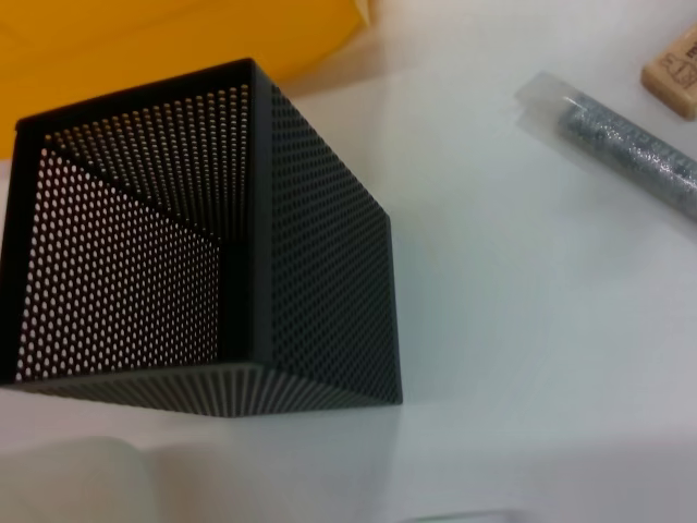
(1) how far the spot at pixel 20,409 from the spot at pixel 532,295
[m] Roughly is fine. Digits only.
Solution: 0.22
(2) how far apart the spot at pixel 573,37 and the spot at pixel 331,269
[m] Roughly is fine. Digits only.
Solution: 0.14
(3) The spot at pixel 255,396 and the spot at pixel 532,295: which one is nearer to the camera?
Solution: spot at pixel 255,396
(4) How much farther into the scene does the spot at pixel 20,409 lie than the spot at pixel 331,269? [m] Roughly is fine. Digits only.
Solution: 0.11
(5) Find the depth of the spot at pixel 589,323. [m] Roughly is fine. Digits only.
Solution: 0.22
